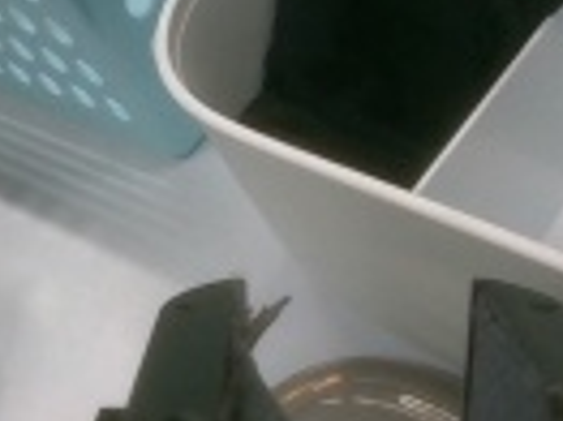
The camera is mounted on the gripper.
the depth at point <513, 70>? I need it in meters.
0.177m.
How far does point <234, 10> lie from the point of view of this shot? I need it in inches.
7.9in.
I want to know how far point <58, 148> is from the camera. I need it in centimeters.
29.4cm.
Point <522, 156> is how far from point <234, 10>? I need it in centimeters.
6.7cm.
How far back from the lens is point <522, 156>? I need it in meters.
0.193m.
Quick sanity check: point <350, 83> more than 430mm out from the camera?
Nope.
